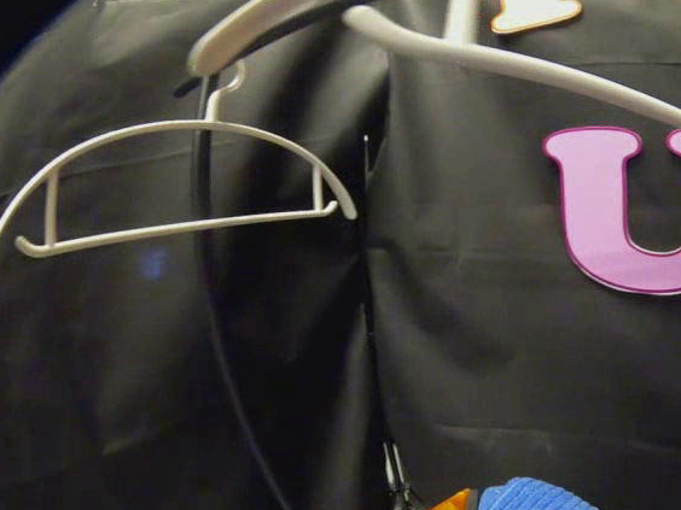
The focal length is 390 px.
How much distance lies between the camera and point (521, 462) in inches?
21.94

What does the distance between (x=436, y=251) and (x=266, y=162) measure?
0.346 meters

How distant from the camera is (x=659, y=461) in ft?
1.231

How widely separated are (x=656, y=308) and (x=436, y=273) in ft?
1.264

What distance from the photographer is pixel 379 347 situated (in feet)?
2.558

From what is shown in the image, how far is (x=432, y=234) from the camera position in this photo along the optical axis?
68.5cm

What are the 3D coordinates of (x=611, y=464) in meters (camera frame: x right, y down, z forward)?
(0.430, 0.403, 0.435)

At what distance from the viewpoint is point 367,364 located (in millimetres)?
761

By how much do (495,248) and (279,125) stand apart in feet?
1.418

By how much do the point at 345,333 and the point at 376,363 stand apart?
13.0cm

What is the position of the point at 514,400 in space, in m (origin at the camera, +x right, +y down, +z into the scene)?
(0.290, 0.287, 0.570)

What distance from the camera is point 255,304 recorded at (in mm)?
566

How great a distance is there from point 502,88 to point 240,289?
56.6cm

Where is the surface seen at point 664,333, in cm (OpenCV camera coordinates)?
(46.5, 11.9, 40.4)

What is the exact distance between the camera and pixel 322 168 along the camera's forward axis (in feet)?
1.455

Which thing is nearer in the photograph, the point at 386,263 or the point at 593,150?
the point at 593,150

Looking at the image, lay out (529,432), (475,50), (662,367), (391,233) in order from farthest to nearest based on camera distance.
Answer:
1. (391,233)
2. (529,432)
3. (662,367)
4. (475,50)

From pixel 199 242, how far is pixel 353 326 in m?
0.484

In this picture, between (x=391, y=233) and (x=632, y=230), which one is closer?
(x=632, y=230)

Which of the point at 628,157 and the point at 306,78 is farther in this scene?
the point at 306,78

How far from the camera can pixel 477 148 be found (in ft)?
2.054

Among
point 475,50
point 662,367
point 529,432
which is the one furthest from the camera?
point 529,432

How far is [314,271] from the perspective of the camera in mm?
670
